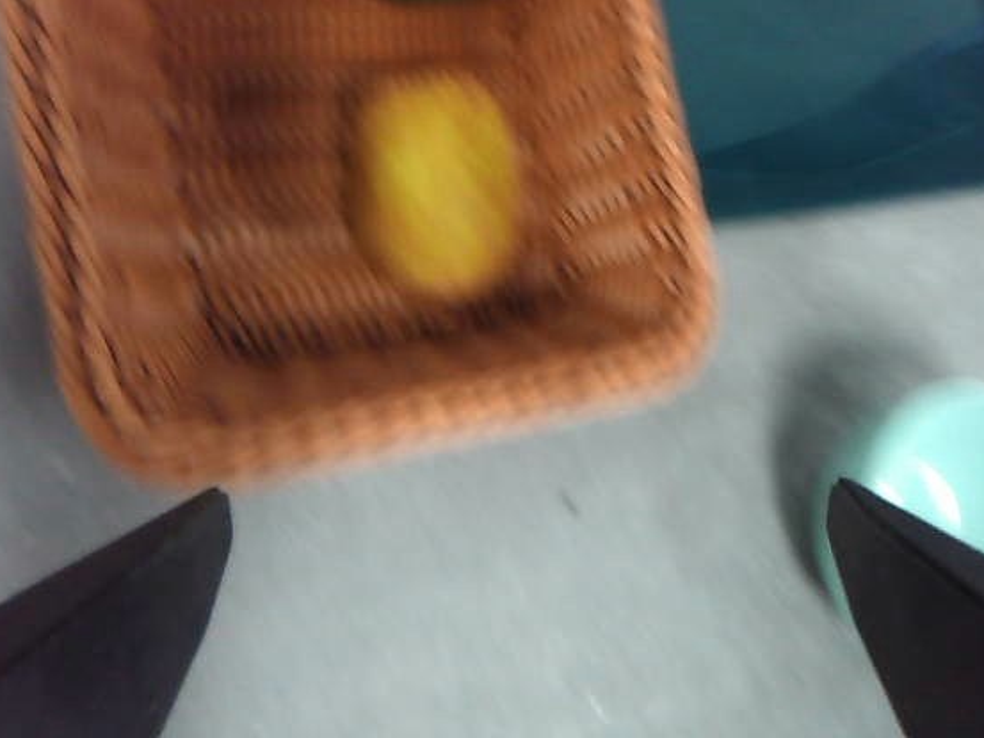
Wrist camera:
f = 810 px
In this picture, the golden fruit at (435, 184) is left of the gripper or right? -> Looks like left.
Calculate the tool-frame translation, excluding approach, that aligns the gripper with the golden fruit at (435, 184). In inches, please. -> Shift 1.2 inches left and 0.8 inches up.
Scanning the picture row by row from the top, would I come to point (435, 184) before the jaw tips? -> Yes.
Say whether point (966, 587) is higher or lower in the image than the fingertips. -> In the image, point (966, 587) appears lower than the fingertips.
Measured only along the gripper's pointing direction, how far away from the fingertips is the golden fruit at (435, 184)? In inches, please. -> Around 5.7 inches forward.
